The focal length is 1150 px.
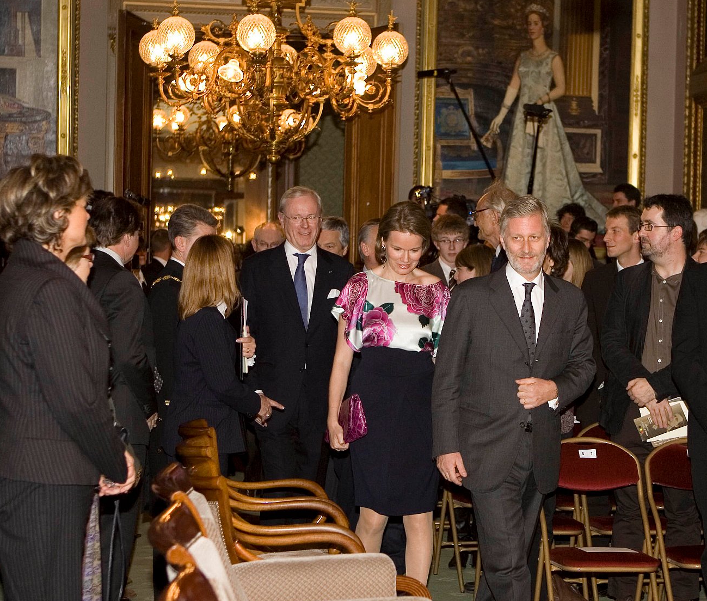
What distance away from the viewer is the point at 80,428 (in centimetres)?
283

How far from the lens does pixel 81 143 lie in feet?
37.7

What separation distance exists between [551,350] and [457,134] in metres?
7.90

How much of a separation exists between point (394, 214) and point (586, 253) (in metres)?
2.28

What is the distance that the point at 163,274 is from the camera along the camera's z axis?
620 cm

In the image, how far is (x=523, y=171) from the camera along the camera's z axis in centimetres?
1213

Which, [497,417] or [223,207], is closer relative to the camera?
[497,417]

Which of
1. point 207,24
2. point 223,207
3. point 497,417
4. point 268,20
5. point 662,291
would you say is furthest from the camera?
point 223,207

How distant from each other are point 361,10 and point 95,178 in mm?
3169

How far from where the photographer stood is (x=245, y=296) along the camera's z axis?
579 centimetres

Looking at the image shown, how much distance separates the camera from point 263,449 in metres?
5.65

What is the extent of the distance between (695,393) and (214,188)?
12822mm

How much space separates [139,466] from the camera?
4.05 m

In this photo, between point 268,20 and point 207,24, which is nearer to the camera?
point 268,20

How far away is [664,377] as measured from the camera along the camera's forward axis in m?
5.18

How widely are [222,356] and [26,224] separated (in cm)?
221

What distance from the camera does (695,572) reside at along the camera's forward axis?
5522 mm

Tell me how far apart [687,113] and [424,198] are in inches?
153

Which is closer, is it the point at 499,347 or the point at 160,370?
the point at 499,347

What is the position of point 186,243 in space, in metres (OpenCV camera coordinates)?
(-0.83, -0.29, 5.71)

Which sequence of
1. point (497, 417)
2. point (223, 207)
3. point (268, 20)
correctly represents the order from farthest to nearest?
point (223, 207) → point (268, 20) → point (497, 417)

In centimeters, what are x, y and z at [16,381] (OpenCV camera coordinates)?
(-85, 20, 285)

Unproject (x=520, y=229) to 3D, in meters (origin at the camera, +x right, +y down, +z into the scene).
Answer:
(0.61, -0.26, 4.27)
